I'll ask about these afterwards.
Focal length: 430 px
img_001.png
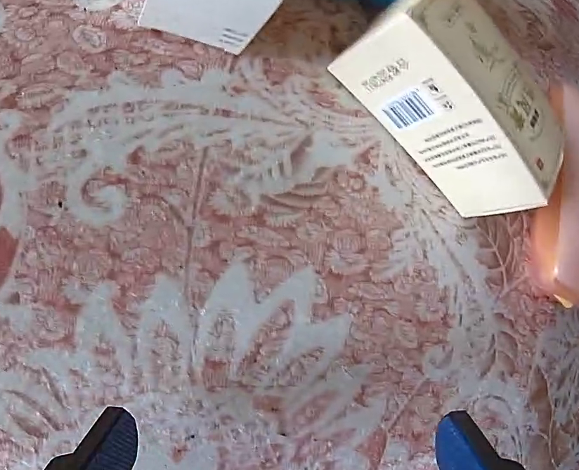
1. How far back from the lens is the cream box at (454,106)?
15.0cm
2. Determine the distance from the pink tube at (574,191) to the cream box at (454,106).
11.0cm
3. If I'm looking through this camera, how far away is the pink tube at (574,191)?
20.1cm
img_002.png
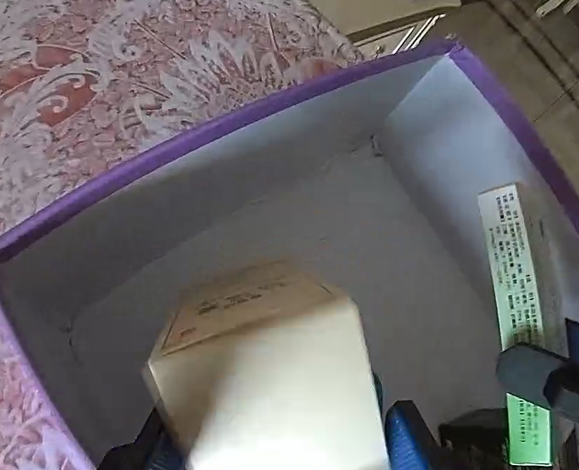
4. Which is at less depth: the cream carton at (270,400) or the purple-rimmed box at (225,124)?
the cream carton
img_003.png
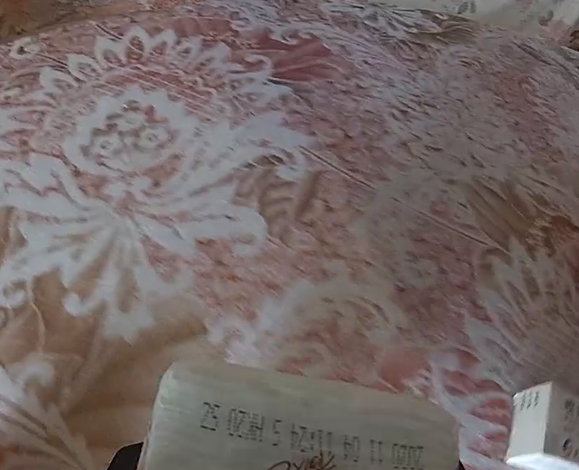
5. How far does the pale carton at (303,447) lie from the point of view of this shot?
6.2cm
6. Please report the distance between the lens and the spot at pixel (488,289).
20.1cm
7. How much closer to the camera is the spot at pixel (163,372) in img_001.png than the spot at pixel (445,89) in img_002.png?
10.3cm
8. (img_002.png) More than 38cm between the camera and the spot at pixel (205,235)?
no
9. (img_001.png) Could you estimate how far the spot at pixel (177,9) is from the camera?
12.6cm
